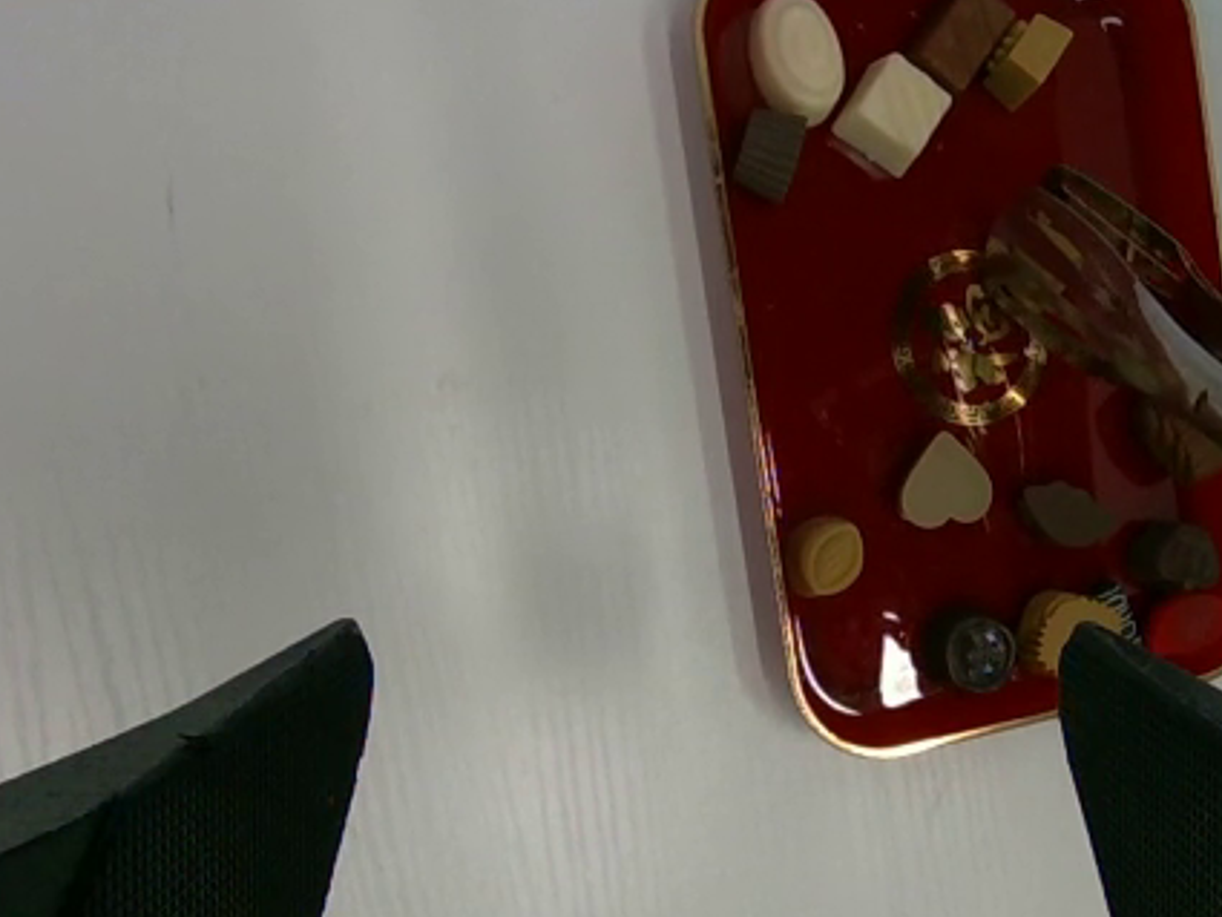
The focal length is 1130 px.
For the cream heart to reach the red tray @ <823, 263>, which vertical direction in the image does it need to move?
Options: down | up
up
The red tray @ <823, 263> stays where it is. Does the cream square need to move up or down in the image to get there?
Options: up | down
down
is a 0.05 meters opening between the fingers too small for the cream heart?
Options: Yes | No
No
Hey, quick question: would the cream square be too wide for the gripper if the fingers open to 0.01 meters?
Options: No | Yes
Yes
Tell me: right or left, which way does the red tray @ <823, 263> have to move to be centred across the width of the photo?
Options: right | left
left
